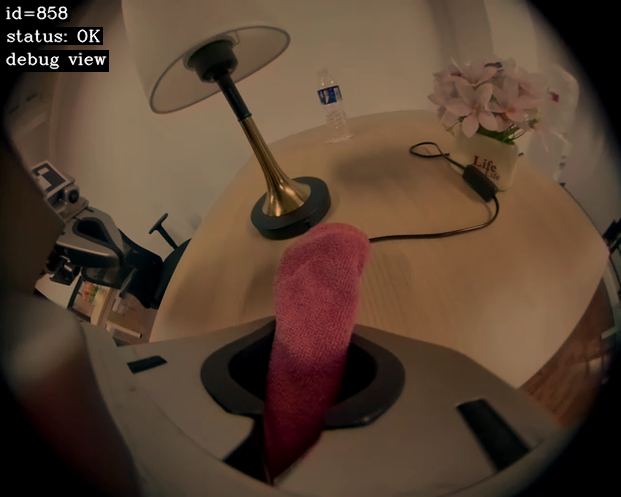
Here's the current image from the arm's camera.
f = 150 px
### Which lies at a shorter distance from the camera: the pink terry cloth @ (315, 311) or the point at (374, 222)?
the pink terry cloth @ (315, 311)

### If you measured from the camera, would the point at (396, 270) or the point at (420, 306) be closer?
the point at (420, 306)

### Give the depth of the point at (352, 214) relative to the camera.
around 7.5 inches

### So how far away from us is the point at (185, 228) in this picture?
around 49.1 inches

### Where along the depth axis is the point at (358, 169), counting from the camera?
around 10.2 inches

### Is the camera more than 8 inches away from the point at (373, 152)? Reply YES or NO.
YES

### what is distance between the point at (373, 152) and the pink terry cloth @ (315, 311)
around 14.3 inches

